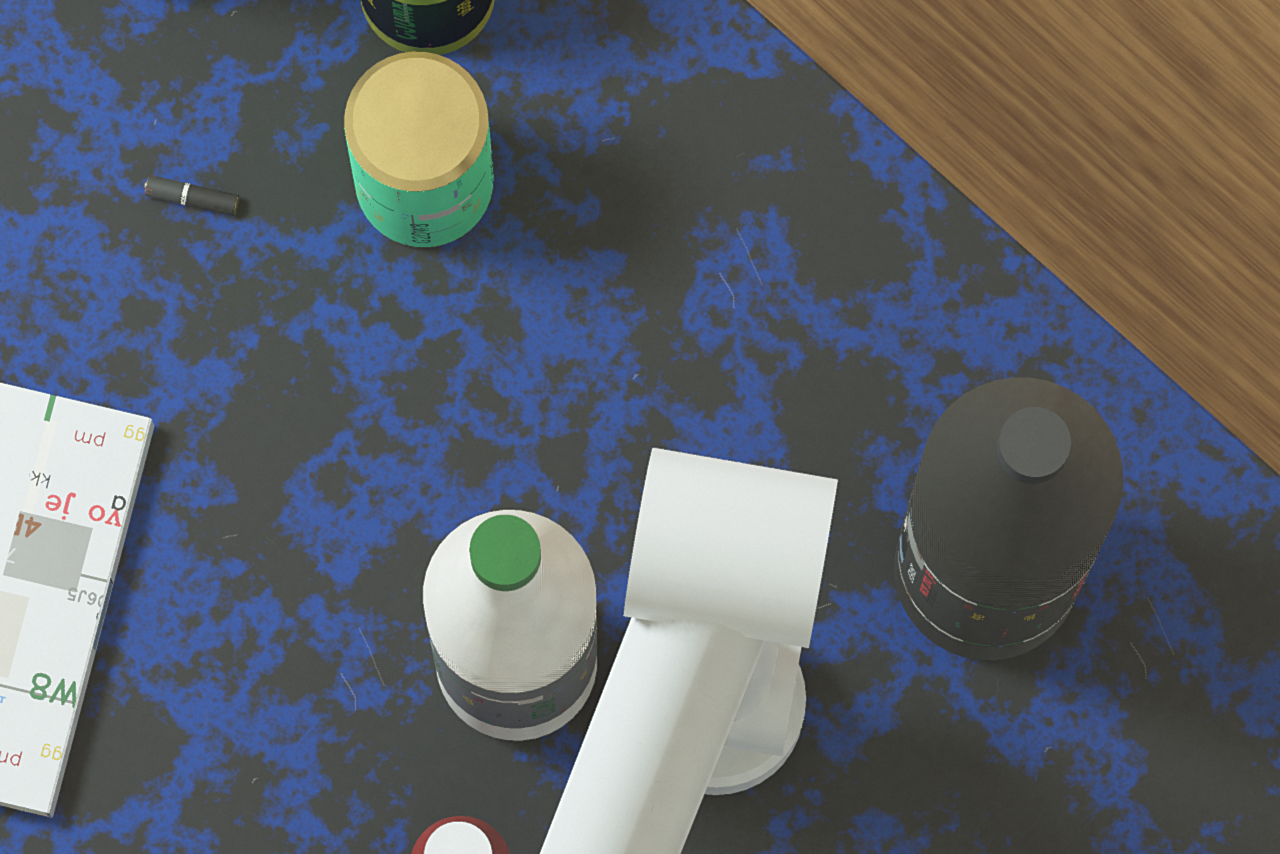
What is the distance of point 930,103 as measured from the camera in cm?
366.1

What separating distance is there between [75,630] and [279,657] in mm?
97

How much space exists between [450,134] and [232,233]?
0.16 metres

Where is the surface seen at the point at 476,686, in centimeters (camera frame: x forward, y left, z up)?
(252.0, 7.3, -11.5)

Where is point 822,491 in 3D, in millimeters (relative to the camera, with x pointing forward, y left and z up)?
(2066, -66, -23)

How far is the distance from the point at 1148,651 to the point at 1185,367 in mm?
971

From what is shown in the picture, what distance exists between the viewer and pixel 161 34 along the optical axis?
273.1 cm

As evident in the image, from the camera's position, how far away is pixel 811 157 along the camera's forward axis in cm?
272.0

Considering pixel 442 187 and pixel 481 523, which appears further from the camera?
pixel 442 187

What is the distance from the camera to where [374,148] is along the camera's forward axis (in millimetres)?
2595

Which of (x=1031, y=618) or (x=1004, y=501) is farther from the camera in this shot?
(x=1031, y=618)

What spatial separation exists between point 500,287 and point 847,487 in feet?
0.63

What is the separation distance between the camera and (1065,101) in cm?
366.2

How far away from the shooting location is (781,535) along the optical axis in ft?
6.74

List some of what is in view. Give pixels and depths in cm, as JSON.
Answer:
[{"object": "bottle", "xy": [512, 624], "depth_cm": 244.5}, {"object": "can", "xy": [420, 148], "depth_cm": 259.5}]

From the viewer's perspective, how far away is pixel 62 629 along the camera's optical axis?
8.713 ft

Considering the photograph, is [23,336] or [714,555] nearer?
[714,555]

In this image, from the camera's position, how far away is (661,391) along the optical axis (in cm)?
269.8
